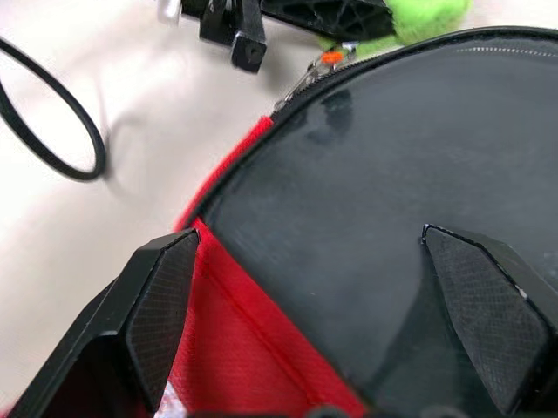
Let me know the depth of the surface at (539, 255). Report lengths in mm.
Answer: 101 mm
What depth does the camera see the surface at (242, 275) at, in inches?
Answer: 4.0 in
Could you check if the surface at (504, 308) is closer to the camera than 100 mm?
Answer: Yes
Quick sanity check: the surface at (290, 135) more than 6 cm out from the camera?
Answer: Yes
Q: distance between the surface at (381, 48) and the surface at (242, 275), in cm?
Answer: 13.7 cm
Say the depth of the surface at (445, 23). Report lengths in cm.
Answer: 16.7 cm
